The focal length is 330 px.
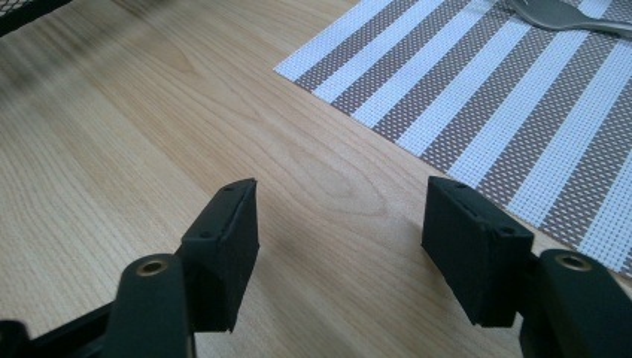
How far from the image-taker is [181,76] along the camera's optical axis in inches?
6.31

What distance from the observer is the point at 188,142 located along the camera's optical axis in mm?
138

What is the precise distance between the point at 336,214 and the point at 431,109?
0.06 meters

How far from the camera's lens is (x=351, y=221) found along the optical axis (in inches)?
4.45

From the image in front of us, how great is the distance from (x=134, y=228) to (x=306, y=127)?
0.251ft

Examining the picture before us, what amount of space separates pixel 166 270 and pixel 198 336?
0.05 meters

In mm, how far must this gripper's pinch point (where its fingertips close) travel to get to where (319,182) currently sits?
13

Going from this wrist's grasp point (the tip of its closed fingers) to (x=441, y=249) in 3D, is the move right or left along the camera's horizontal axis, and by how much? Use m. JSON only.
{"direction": "right", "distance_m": 0.024}

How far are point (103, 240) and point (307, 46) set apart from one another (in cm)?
12.4

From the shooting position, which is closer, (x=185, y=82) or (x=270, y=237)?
(x=270, y=237)

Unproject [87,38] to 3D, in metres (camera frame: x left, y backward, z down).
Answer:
(0.131, -0.185, -0.081)

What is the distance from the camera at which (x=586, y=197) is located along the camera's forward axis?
0.360 feet

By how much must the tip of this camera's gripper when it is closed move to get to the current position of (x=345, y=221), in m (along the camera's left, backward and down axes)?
(-0.001, -0.001, 0.008)

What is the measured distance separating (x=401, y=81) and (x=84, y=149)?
0.14 metres

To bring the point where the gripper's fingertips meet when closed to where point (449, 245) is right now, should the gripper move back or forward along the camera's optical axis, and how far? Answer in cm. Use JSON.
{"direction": "back", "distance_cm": 3.3}

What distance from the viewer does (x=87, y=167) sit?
136mm

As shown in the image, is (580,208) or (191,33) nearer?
(580,208)

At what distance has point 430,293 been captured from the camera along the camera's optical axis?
99 mm

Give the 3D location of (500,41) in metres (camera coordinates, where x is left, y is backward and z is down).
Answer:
(-0.088, -0.153, -0.066)

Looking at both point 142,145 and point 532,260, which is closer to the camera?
point 532,260

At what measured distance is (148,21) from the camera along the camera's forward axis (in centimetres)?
18.8

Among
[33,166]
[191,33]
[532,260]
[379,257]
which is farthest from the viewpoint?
[191,33]

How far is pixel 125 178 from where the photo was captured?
0.13m

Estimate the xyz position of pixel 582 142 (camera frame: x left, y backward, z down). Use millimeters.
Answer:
(-100, -121, -14)

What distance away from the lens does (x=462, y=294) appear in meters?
0.07

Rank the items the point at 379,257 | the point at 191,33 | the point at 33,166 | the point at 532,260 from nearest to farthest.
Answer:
the point at 532,260 → the point at 379,257 → the point at 33,166 → the point at 191,33

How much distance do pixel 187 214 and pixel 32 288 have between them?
56 mm
